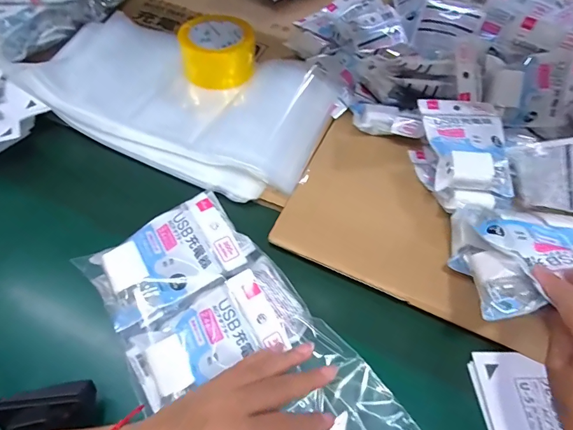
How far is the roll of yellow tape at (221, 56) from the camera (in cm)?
57.7
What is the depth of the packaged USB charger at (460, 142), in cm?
47.2
